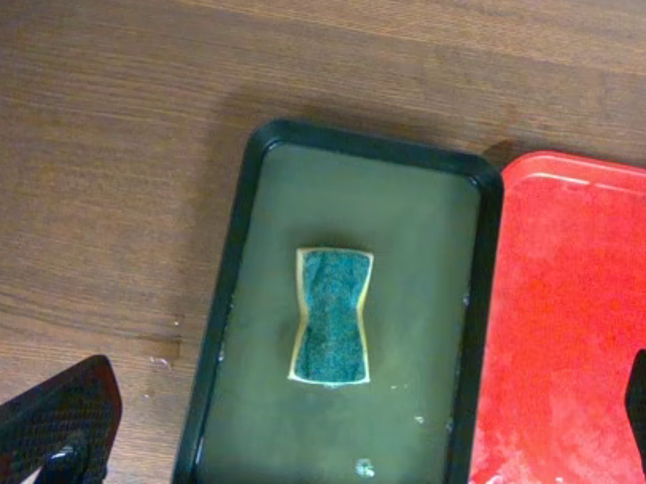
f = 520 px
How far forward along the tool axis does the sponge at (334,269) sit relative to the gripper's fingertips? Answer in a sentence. It's 23.3cm.
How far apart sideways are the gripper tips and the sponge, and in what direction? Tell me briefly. 3.0cm left, approximately.
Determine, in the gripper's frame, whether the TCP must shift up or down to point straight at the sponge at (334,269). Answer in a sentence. Move down.
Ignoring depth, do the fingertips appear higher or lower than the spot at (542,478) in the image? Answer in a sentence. In the image, the fingertips appear higher than the spot at (542,478).
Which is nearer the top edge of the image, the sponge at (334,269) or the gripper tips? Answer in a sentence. The sponge at (334,269) is nearer the top of the image than the gripper tips.
